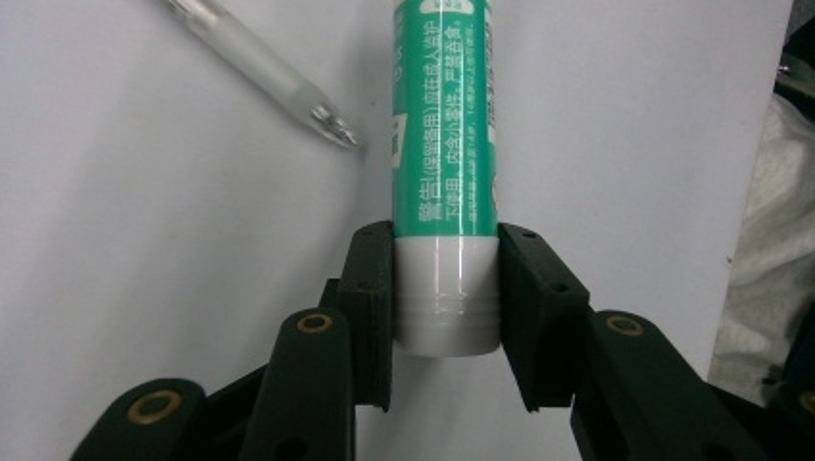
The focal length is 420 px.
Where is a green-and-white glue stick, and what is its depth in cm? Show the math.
Pixel: (444, 221)
Edge pixels: (395, 178), (493, 177)
Apparent size = √((493 - 395)² + (178 - 177)²) = 98 px
Physical size ≈ 2.0 cm
Depth = focal length × physical size / apparent size = 420 × 2.0 / 98 = 8.6 cm
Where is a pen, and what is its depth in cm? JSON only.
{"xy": [210, 22], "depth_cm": 12.2}
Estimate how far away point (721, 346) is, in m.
0.236
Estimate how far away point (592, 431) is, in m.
0.064
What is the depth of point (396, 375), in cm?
12.4
